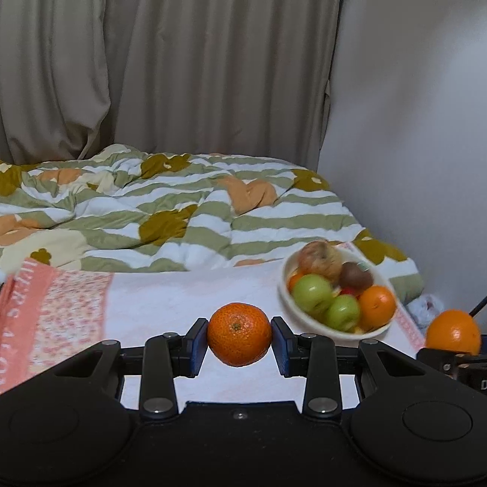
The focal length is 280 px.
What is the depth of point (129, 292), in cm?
40.1
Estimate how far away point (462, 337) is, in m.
0.17
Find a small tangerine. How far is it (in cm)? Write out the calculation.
Location: (239, 334)
Edges: (239, 302), (239, 366)
Apparent size = 366 - 302 = 64 px
Real size ≈ 3.3 cm
Distance = focal length * real size / apparent size = 280 * 3.3 / 64 = 14.4 cm
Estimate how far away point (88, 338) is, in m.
0.33
